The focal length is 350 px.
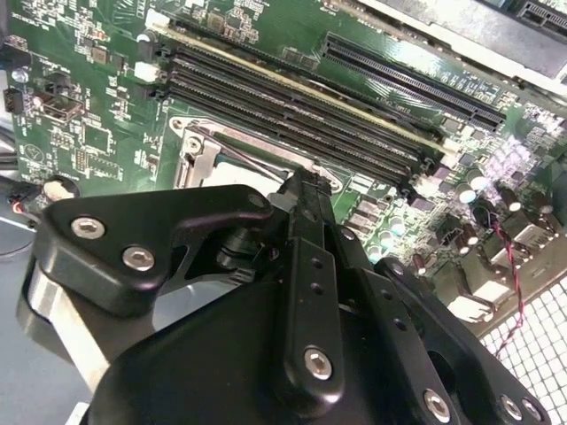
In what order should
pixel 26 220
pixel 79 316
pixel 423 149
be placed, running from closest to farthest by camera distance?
pixel 79 316, pixel 423 149, pixel 26 220

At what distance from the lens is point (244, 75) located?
16.8cm

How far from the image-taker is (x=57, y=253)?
0.07 metres

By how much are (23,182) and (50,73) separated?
3.52 inches

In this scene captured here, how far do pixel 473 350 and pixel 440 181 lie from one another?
107 millimetres

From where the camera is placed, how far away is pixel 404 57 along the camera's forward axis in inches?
6.22

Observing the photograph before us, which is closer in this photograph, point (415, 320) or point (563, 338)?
point (415, 320)

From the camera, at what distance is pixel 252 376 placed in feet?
0.20

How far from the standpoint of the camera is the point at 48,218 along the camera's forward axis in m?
0.07

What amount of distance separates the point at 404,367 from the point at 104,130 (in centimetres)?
19.9

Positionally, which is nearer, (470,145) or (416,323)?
(416,323)

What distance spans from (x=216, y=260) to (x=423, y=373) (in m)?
0.06

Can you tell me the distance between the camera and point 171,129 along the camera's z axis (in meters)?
0.20

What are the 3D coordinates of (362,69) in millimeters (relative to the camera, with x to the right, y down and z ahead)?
(35, -62, 153)

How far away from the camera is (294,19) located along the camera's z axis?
155 millimetres

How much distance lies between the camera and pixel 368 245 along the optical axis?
0.743 ft

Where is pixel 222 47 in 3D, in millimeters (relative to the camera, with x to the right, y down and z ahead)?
(-24, -67, 144)

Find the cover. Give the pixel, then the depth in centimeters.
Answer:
(205, 163), 19.8 centimeters
